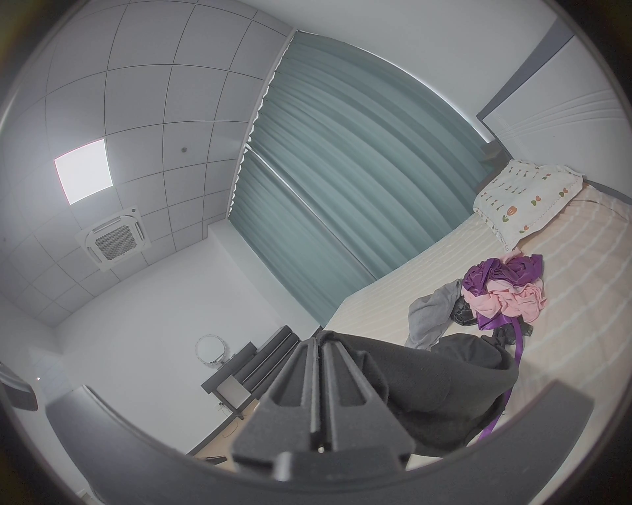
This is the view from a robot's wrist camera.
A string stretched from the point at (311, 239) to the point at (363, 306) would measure 1.2m.
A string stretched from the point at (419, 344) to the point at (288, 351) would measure 2.5m.
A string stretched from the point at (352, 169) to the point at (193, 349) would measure 3.3m.
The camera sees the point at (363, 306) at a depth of 1.3m.
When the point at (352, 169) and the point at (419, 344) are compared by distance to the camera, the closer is the point at (419, 344).
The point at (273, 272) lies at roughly 3.1m from the camera.
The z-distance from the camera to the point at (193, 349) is 2.1m.
